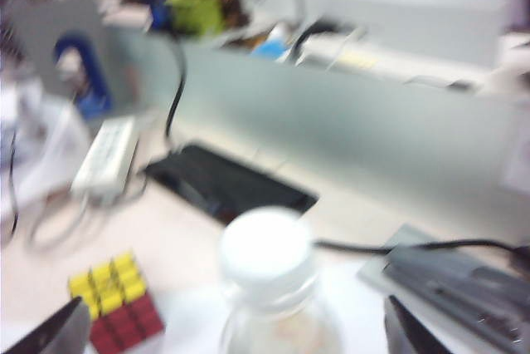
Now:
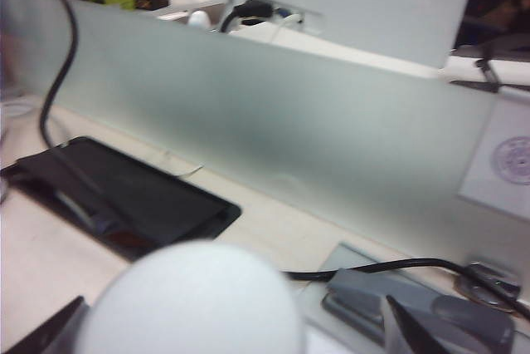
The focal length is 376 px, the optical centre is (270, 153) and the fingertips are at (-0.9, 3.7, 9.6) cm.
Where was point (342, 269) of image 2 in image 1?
[403, 246]
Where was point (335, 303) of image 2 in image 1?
[395, 271]
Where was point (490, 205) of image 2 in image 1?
[529, 194]
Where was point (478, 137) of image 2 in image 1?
[509, 138]
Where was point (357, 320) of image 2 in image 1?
[412, 283]
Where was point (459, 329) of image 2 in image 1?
[493, 292]
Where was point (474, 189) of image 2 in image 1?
[512, 179]
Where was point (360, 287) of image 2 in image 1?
[414, 258]
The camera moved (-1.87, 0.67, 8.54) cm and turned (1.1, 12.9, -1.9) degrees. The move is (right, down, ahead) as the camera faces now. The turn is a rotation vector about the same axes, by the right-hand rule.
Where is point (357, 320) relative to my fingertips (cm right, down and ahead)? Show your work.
Match in image 1: (412, 283)
Lens distortion: small
Corrected for the turn = (412, 283) rotated by (-1.1, -12.9, 1.9) degrees = (318, 287)
Shift in x = 318 - 357 = -39 px
Pixels from centre = 318 - 270 = 48 px
Depth = (focal length × move right - pixels from centre × move ahead) / shift = (376 × (-1.87) - 48 × 8.54) / (-39) = (-703.12 - 409.92) / (-39) = -1113.04 / (-39) = 28.5 cm
Right of the camera ≈ 6.5 cm
Down from the camera ≈ 12.5 cm
Offset = (right, down, depth) - fingertips = (6.5, 12.5, 28.5) - (-0.9, 3.7, 9.6) = (7.4, 8.8, 18.9) cm
Between the fingers? no
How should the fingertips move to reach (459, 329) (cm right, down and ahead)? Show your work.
Match in image 1: (493, 292)
Lens distortion: small
Corrected for the turn = (493, 292) rotated by (-1.1, -12.9, 1.9) degrees = (387, 292)
Shift in x = 387 - 459 = -72 px
Pixels from centre = 387 - 270 = 117 px
Depth = (focal length × move right - pixels from centre × move ahead) / shift = (376 × (-1.87) - 117 × 8.54) / (-72) = (-703.12 - 999.18) / (-72) = -1702.3 / (-72) = 23.6 cm
Right of the camera = (x - centre x) × depth / focal length = (459 - 270) × 23.6 / 376 = 11.9 cm
Down from the camera = (y - centre y) × depth / focal length = (329 - 153) × 23.6 / 376 = 11.0 cm
Offset = (right, down, depth) - fingertips = (11.9, 11.0, 23.6) - (-0.9, 3.7, 9.6) = (12.8, 7.3, 14.0) cm
Between the fingers? no
